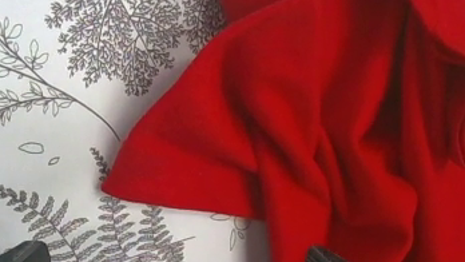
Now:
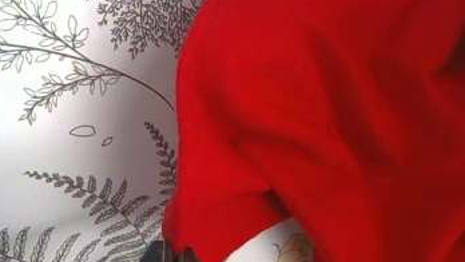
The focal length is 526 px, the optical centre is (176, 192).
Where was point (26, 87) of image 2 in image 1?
out of view
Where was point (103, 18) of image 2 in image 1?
[63, 46]
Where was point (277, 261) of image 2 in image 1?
out of view
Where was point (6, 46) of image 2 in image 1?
out of view
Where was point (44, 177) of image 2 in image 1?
out of view
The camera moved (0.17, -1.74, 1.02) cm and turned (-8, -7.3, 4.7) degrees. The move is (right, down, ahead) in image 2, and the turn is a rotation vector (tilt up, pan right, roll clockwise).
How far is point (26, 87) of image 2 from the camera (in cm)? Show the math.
Match in image 1: out of view, so can't triangulate
Estimated depth ≈ 15.8 cm
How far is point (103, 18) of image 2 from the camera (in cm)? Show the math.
Match in image 1: (63, 46)
Lens distortion: small
Without the rotation = (63, 46) rotated by (8, 7.3, -4.7) degrees = (113, -25)
Disparity in y = -25 - 18 = -43 px
Pixels from centre = -25 - 192 = -217 px
Depth = (focal length · move down - pixels from centre · move ahead) / disparity = (526 · (-1.74) - (-217) · 1.02) / (-43) = (-915.24 - (-221.34)) / (-43) = -693.9 / (-43) = 16.1 cm
